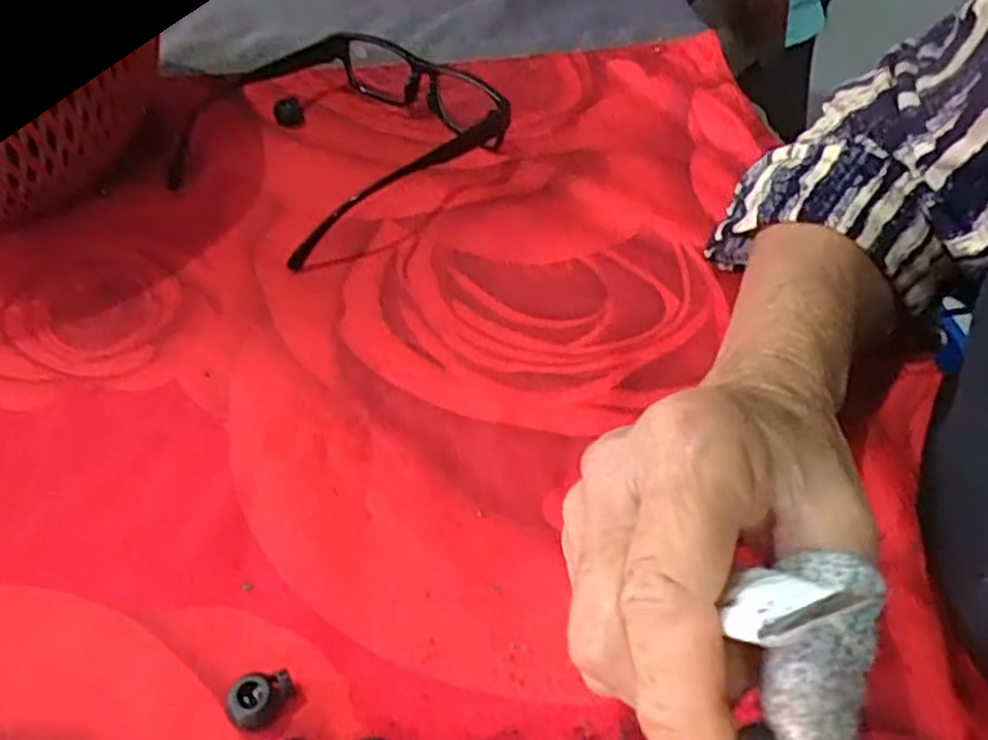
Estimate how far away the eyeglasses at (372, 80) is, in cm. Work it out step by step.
Edges: (168, 187), (509, 103)
True size ≈ 19.2 cm
Apparent size = √((509 - 168)² + (187 - 103)²) = 351 px
Focal length ≈ 770 px
Distance from the camera = focal length × true size / apparent size = 770 × 19.2 / 351 = 42.1 cm
